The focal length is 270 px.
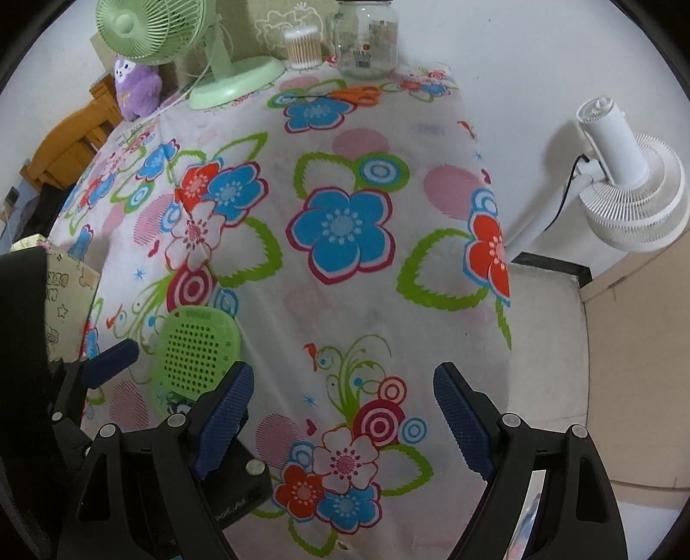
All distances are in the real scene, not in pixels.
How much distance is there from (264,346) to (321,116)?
24.5 cm

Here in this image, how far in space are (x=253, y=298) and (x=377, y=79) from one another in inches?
12.95

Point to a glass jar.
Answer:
[367,38]

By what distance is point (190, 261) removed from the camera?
19.0 cm

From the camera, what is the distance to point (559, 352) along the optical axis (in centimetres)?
79.5

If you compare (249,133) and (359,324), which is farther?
(249,133)

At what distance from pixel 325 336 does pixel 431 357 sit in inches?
2.62

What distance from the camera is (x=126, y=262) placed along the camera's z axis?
0.199m

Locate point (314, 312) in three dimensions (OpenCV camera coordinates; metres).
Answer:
(-0.018, 0.011, 0.167)

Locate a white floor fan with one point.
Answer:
(625, 189)

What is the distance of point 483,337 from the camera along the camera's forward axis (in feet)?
0.501

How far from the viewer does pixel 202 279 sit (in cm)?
18.3

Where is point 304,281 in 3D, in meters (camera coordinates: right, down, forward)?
(-0.025, -0.009, 0.175)

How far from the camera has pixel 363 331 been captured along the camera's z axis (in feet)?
0.527

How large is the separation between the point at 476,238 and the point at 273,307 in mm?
154

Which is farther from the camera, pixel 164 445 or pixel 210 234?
pixel 210 234

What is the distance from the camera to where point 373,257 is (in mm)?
178

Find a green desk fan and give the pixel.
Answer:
(221, 62)

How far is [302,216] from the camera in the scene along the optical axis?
0.637ft

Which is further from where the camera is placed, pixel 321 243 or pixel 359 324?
pixel 321 243
